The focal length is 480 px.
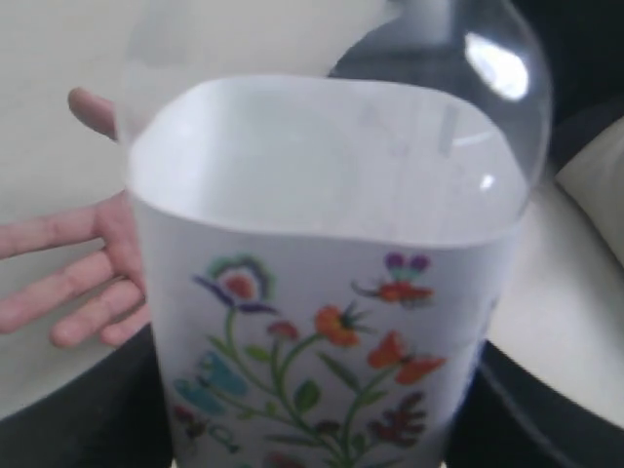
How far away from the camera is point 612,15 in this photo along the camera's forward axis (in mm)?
396

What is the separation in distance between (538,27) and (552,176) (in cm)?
14.2

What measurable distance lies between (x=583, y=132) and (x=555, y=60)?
7.1cm

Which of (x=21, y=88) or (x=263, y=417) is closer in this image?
(x=263, y=417)

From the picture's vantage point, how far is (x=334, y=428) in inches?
3.04

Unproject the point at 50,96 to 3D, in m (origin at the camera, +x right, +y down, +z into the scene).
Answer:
(-0.209, -0.093, 0.389)

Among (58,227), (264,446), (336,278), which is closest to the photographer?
(336,278)

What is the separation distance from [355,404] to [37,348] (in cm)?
31.1

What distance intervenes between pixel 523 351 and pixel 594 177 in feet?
0.548

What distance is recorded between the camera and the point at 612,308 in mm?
430

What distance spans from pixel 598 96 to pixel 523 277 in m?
0.191

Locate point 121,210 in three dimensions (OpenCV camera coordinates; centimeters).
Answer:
(-11.2, -0.1, 28.6)

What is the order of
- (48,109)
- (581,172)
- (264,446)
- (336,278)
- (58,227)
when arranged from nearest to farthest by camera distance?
(336,278) < (264,446) < (58,227) < (48,109) < (581,172)

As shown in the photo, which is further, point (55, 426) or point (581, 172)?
point (581, 172)

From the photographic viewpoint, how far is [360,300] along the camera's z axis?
6.3 cm

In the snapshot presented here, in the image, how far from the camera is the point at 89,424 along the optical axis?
6.7 cm

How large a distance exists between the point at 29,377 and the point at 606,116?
0.509 meters

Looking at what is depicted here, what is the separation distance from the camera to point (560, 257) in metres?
0.439

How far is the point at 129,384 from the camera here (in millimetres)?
79

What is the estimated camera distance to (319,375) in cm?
7.1

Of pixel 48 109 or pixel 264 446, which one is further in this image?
pixel 48 109

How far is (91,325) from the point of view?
0.240m

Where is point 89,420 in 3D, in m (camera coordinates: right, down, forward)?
(-0.031, 0.029, 0.068)
